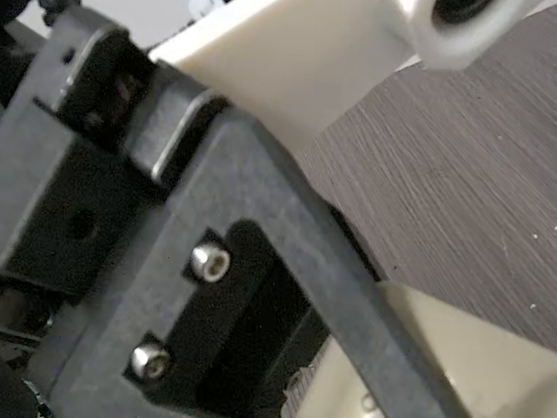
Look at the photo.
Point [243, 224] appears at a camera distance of 10.4cm.
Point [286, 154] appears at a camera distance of 10.7cm.
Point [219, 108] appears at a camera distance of 10.9cm.
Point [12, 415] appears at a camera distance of 31.3cm.
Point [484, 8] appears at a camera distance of 13.7cm.
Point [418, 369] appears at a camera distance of 9.0cm.
